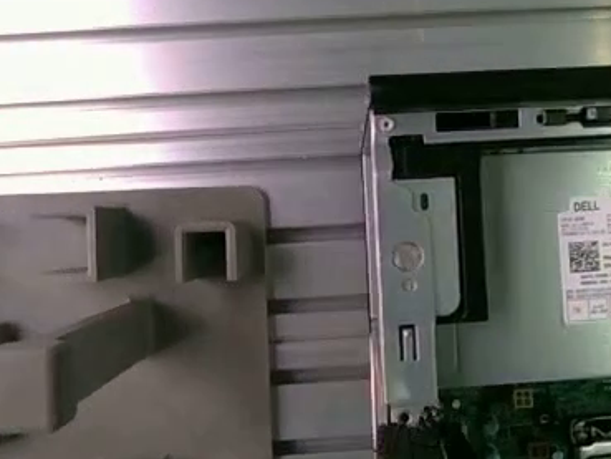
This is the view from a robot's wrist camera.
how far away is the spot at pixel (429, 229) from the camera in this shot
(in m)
Approx. 0.201 m.
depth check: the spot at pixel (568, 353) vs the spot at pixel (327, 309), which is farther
The spot at pixel (327, 309).
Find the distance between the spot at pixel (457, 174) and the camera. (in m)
Approx. 0.202 m.
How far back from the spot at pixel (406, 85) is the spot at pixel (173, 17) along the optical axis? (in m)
Approx. 0.174 m.
